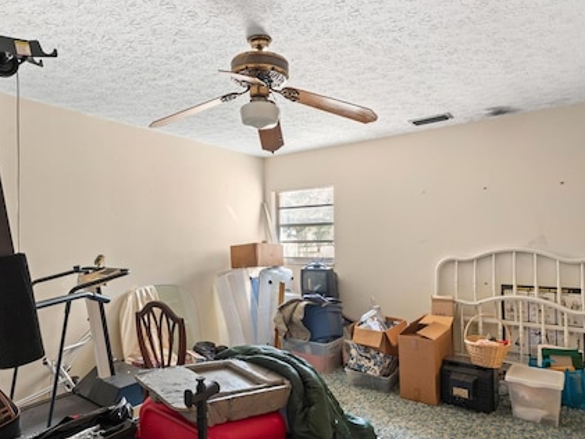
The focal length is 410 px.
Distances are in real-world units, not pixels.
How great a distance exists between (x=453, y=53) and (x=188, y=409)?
2.31m

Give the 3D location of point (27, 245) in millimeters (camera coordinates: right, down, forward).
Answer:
(-1985, 194, 2916)

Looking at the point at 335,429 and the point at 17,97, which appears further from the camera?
the point at 17,97

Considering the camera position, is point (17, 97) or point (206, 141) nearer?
point (17, 97)

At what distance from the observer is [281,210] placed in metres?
5.28

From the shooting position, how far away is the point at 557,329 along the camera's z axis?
3407 millimetres

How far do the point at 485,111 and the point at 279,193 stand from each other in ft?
8.36

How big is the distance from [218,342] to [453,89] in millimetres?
3332

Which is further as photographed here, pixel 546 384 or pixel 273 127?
pixel 546 384

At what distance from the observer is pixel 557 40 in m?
2.31

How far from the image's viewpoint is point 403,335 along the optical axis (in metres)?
3.47

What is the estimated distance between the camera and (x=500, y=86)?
9.81 feet

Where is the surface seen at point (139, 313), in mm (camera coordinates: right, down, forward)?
(-1138, 698, 2921)

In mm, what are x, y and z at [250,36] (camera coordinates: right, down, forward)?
(-214, -910, 2054)

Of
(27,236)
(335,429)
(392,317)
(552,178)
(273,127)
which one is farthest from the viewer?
(392,317)

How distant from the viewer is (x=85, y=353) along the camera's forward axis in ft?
10.4

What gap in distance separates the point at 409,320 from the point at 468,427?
134cm

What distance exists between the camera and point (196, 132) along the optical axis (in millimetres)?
3953

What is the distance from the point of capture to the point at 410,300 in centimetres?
418

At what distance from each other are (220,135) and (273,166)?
1275 mm

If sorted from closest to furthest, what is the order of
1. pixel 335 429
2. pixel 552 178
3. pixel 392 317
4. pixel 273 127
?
pixel 335 429 < pixel 273 127 < pixel 552 178 < pixel 392 317

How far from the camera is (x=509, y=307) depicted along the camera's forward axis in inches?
142

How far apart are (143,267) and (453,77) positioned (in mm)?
2987
